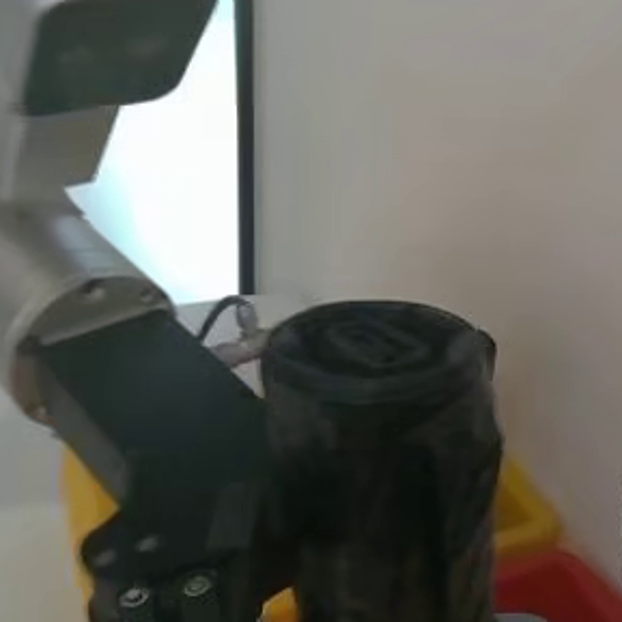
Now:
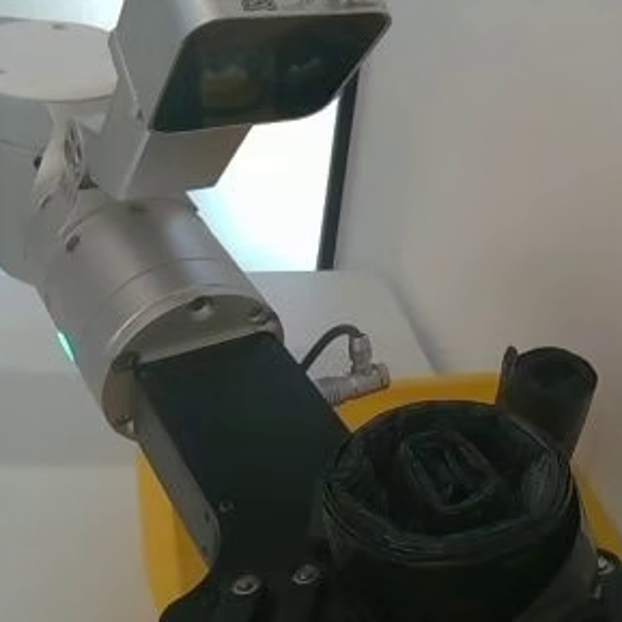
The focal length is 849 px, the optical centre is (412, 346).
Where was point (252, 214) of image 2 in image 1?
[166, 251]
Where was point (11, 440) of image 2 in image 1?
out of view
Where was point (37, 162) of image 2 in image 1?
out of view
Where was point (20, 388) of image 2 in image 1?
out of view
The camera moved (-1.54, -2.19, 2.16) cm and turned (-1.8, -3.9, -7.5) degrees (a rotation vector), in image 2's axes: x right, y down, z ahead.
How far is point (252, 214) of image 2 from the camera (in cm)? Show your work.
Same point in image 1: (166, 251)
Lens distortion: small
Without the rotation = (166, 251) rotated by (1.8, 3.9, 7.5) degrees = (242, 199)
Shift in y = 199 − 214 = -15 px
Pixels from centre = 199 − 346 = -147 px
Depth = (focal length × move down − pixels from centre × move ahead) ÷ shift = (849 × (-2.19) − (-147) × 2.16) ÷ (-15) = (-1859.31 − (-317.52)) ÷ (-15) = -1541.79 ÷ (-15) = 102.8 cm
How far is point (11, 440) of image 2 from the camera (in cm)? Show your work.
Same point in image 1: out of view, so can't triangulate
Estimated depth ≈ 54.4 cm
